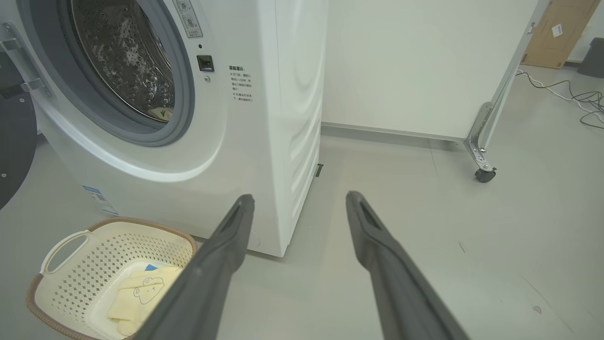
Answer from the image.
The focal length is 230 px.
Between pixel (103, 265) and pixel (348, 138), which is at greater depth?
pixel (348, 138)

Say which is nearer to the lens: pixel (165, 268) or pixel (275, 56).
pixel (275, 56)

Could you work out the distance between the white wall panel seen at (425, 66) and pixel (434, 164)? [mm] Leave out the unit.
369

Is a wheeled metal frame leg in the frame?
yes

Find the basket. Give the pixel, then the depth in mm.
(110, 273), 554 mm

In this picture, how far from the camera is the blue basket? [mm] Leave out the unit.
not in view

